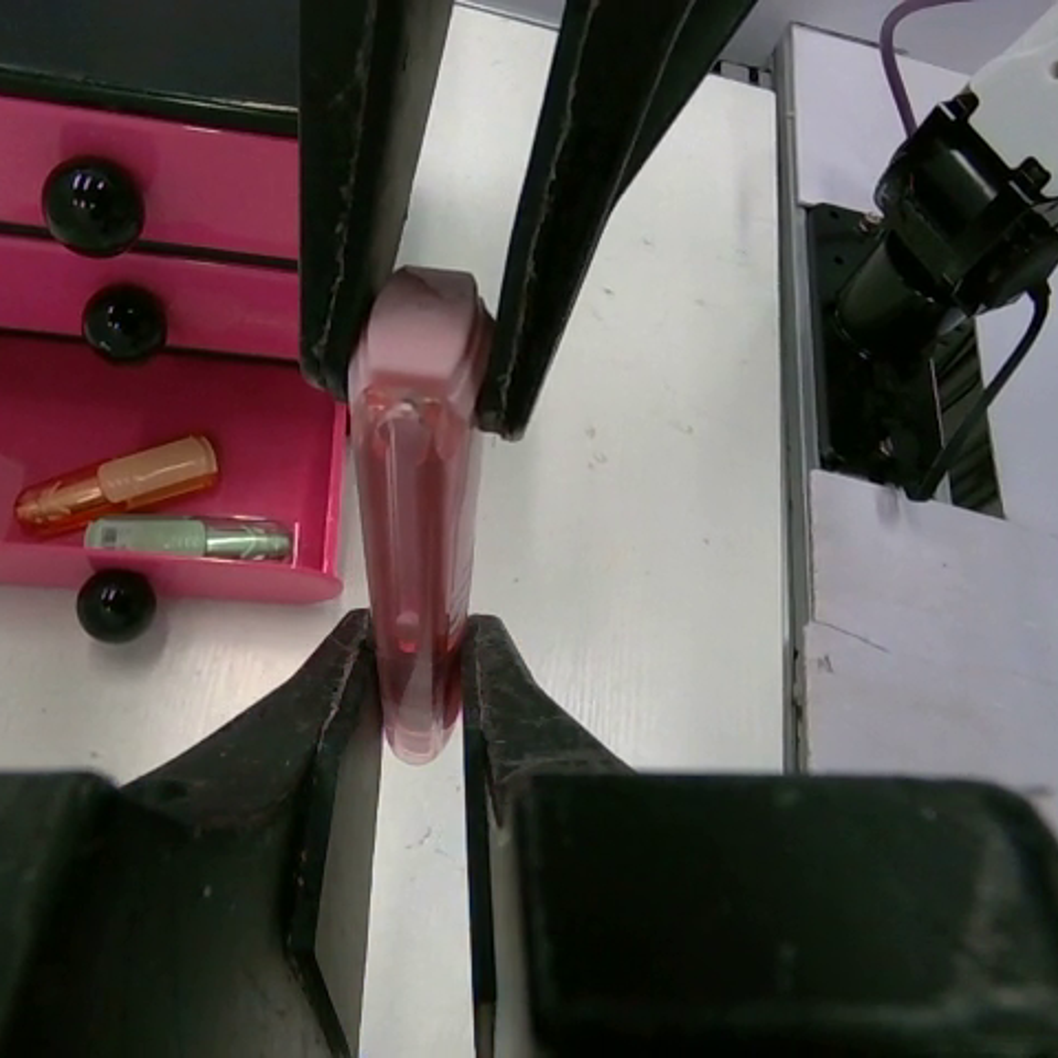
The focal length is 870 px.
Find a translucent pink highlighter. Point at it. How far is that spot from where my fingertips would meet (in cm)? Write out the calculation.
Where the fingertips would meet: at (426, 634), depth ≈ 14.9 cm
Translucent pink highlighter: at (417, 369), depth ≈ 8.3 cm
Forward = object depth − fingertip depth = 8.3 − 14.9 = -6.6 cm
Right of the fingertips ≈ 0.2 cm
Down from the fingertips ≈ -3.3 cm
Distance = √(forward² + right² + down²) = √((-6.6)² + 0.2² + (-3.3)²) = 7.4 cm
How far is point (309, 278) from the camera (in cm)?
8.3
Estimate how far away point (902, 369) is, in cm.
49.7
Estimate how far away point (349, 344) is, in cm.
8.7
